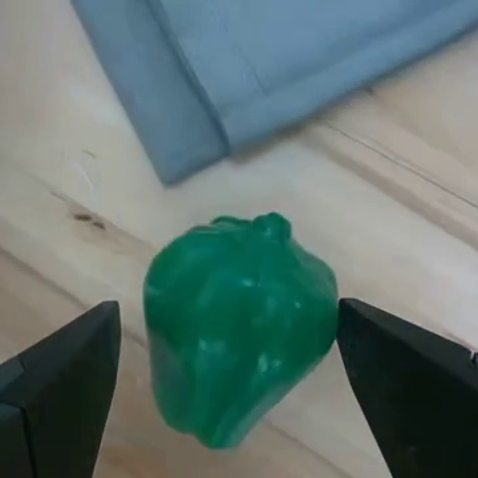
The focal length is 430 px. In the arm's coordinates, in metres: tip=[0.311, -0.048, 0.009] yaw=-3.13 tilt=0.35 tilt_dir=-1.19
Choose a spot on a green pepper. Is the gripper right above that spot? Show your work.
Green pepper: at (239, 344)
Where the gripper would land: (230, 313)
Gap right in the image ≈ 0.002 m
Gap up in the image ≈ -0.002 m
Image right, in the arm's axes = (cos(yaw), sin(yaw)) = (cos(-3.13), sin(-3.13)) = (-1.000, -0.012)
Image up, in the arm's axes = (-sin(yaw), cos(yaw)) = (0.012, -1.000)
Move = gap right × image right + gap up × image up = 0.002 × (-1.000, -0.012) + (-0.002) × (0.012, -1.000) = (-0.002, 0.002) m
Goal = tip + move = (0.311, -0.048) + (-0.002, 0.002) = (0.309, -0.046) m
Distance to move = √((-0.002)² + 0.002²) = 0.003 m
Lined up (within 0.02 m)? 0.003 < 0.02, so yes
